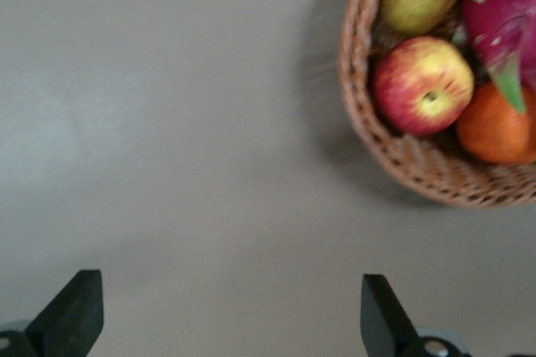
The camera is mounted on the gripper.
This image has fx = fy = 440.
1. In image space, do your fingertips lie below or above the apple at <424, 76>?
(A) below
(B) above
A
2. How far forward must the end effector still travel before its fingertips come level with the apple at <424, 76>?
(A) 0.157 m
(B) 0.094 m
A
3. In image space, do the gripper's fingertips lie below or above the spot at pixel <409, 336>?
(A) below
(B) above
B
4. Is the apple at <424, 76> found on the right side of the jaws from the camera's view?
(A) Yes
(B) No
A
